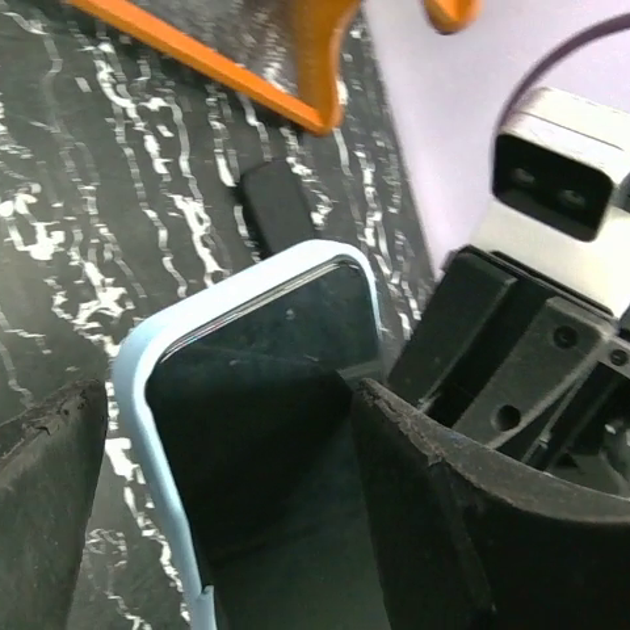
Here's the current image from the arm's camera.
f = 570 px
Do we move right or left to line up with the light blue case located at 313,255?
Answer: Right.
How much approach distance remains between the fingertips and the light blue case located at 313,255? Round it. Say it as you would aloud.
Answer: Two centimetres.
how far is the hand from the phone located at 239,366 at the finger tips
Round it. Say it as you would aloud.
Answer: Two centimetres.
